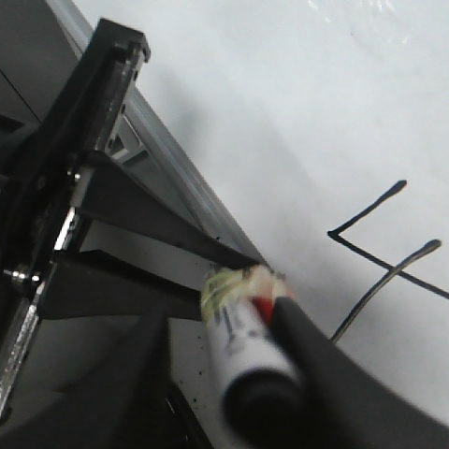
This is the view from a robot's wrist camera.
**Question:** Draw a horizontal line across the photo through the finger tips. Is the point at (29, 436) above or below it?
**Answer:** Below

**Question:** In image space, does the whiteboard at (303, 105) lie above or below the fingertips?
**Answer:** Above

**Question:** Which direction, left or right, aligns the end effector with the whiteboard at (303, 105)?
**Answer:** Right

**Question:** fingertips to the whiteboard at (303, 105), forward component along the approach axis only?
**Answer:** 133 mm

